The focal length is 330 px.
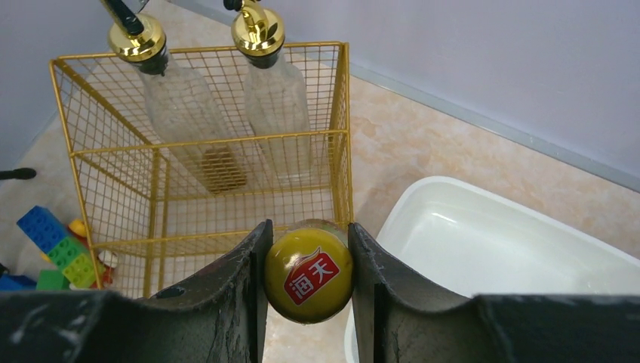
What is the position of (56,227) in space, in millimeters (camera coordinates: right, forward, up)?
(-345, 422, -57)

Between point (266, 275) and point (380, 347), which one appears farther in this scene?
point (266, 275)

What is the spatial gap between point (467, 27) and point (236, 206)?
1.317 feet

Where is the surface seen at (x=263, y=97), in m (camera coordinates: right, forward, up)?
(-0.046, 0.265, 0.070)

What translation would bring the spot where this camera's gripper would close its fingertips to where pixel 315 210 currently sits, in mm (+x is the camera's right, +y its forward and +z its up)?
(-3, 333, -19)

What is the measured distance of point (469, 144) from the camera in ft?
1.712

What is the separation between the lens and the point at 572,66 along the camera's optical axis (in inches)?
16.19

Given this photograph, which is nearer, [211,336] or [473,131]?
[211,336]

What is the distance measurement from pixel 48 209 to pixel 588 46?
75.0 cm

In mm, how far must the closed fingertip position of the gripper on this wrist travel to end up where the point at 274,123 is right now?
163

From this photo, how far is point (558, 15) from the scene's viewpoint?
1.203ft

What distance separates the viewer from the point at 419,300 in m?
0.066

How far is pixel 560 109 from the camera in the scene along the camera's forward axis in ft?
1.562

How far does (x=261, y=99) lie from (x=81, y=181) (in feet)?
1.280

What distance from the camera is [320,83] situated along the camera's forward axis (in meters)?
0.548

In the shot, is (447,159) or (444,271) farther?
(447,159)

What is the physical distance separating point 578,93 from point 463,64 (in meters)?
0.156

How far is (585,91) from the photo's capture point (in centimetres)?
43.3

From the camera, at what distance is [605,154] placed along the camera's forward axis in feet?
1.680

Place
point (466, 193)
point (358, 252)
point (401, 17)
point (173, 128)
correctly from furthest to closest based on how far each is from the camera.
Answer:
1. point (401, 17)
2. point (466, 193)
3. point (173, 128)
4. point (358, 252)

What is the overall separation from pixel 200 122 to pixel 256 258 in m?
0.213

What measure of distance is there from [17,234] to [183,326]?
0.587m

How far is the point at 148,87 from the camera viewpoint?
247 mm

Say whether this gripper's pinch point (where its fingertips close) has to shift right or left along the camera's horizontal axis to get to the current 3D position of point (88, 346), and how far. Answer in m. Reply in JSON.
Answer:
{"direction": "left", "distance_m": 0.019}

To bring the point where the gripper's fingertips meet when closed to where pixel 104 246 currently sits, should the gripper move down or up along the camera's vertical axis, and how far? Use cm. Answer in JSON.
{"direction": "down", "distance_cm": 4.2}

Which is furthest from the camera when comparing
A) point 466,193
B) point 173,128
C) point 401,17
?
point 401,17

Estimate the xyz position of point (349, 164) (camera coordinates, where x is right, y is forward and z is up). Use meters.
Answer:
(0.027, 0.307, 0.018)
